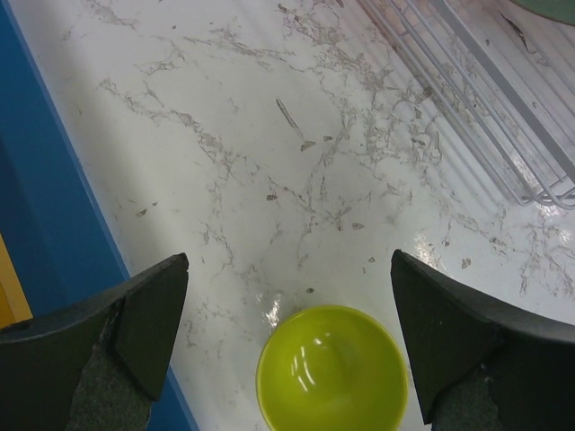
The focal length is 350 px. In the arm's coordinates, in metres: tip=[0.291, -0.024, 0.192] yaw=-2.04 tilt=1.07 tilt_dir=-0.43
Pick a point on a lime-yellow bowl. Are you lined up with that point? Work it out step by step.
Lime-yellow bowl: at (332, 374)
Where the gripper would land if lowered vertically: (306, 272)
Error right in the picture ≈ 0.021 m
Error up in the picture ≈ -0.086 m
Picture right, in the arm's axes = (cos(yaw), sin(yaw)) = (cos(-2.04), sin(-2.04)) = (-0.452, -0.892)
Picture up, in the arm's axes = (-sin(yaw), cos(yaw)) = (0.892, -0.452)
Move = error right × picture right + error up × picture up = 0.021 × (-0.452, -0.892) + (-0.086) × (0.892, -0.452) = (-0.086, 0.020) m
New position = tip + move = (0.291, -0.024) + (-0.086, 0.020) = (0.205, -0.004) m
Distance to move = √((-0.086)² + 0.020²) = 0.088 m
Lined up (within 0.02 m)? 0.088 ≥ 0.02, so no
